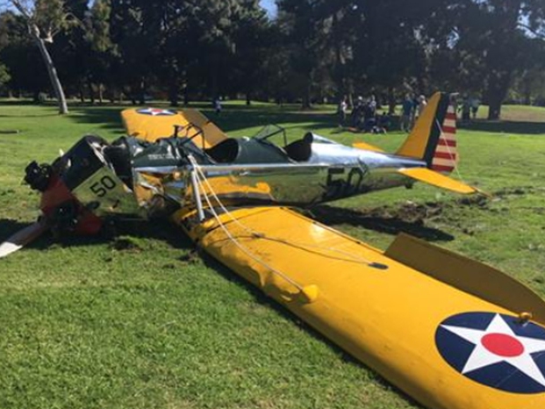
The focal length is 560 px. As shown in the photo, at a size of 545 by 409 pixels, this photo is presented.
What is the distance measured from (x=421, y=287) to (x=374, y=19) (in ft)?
140

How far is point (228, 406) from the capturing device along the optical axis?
160 inches

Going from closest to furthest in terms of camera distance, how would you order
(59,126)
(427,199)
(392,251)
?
1. (392,251)
2. (427,199)
3. (59,126)

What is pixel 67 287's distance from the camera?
6.05m

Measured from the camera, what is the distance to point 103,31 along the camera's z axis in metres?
50.4

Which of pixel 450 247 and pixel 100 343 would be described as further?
pixel 450 247

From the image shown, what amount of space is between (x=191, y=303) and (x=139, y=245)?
6.85 ft

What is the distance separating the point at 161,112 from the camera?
13702 mm

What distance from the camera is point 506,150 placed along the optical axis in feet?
68.2

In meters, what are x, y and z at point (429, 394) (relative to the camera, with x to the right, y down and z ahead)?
(1.11, 1.34, 3.98)

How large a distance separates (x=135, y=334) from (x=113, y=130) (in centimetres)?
2194

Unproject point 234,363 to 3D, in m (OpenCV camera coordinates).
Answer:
(-0.31, 1.31, 4.66)

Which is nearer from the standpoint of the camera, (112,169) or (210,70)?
(112,169)

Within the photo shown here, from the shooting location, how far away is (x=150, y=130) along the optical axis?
12.2 meters

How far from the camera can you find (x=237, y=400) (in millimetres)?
4142

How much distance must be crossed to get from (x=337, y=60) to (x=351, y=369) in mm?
48998

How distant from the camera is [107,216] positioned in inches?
299

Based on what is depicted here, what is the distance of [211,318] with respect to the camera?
5.48m

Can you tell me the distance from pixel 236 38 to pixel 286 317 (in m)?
56.8

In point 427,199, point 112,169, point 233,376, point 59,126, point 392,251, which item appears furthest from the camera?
point 59,126

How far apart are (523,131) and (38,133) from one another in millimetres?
25505

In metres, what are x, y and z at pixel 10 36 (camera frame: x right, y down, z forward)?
(-31.72, -20.38, 68.61)

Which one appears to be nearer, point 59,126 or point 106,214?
point 106,214
